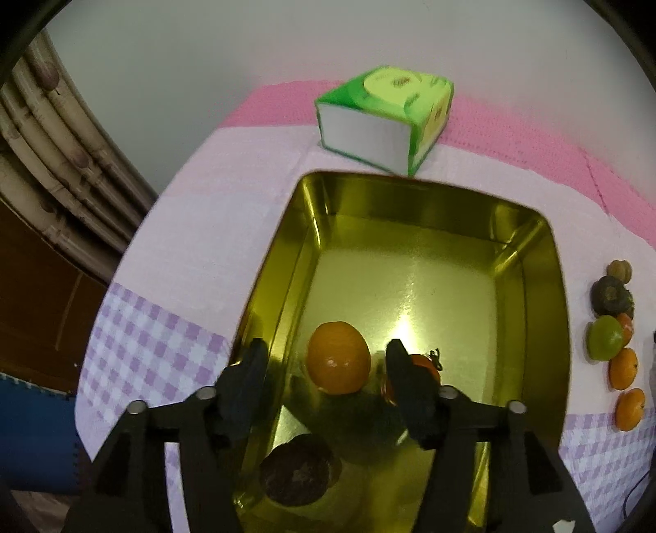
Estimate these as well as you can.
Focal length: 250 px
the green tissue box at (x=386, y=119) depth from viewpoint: 7 in
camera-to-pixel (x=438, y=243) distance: 7 in
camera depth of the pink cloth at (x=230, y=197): 9 in
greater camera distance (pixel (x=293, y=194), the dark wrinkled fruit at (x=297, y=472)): pixel (x=293, y=194)
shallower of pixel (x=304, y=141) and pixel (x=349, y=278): pixel (x=349, y=278)
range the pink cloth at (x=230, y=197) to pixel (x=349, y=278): 6 in
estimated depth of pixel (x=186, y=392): 6 in
